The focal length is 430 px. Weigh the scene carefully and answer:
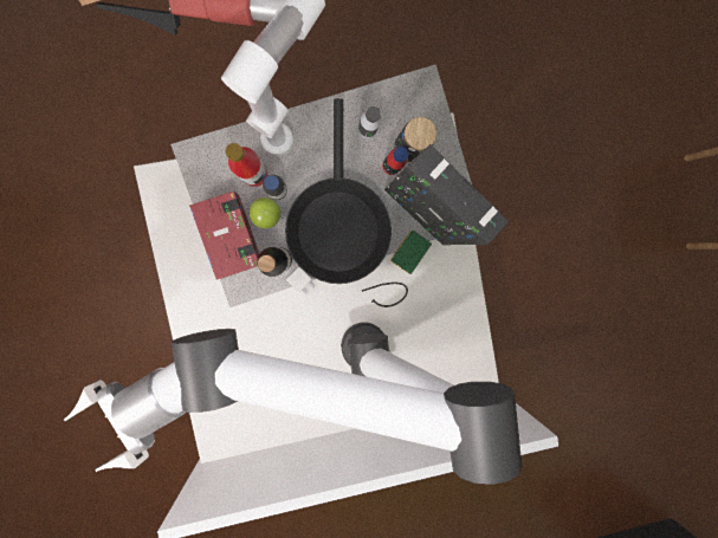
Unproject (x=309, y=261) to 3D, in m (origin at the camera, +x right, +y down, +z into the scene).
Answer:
(-0.115, -0.017, 0.994)

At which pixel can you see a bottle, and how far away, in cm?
[271, 261], 77.1 cm

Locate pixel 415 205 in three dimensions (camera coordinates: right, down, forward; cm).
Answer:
(12.1, -13.5, 90.3)

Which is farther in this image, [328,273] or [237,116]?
[237,116]

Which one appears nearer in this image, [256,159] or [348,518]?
[256,159]

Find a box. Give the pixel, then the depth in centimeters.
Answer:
[226,234], 92.8 centimeters

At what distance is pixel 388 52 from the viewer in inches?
66.63

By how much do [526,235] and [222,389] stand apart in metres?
1.538

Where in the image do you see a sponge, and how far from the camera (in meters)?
(411, 252), 1.001 meters

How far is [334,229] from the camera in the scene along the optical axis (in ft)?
3.293

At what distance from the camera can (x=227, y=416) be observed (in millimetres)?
1009

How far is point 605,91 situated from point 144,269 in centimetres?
200.1

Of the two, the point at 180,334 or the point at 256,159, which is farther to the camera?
the point at 180,334

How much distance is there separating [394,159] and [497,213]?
262mm

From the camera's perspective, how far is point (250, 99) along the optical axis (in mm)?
610

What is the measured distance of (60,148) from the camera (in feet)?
5.278

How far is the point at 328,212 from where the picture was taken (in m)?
1.000

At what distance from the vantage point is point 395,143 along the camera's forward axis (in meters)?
0.984

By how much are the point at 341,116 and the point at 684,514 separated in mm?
2314

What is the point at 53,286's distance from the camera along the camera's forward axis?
1.632m
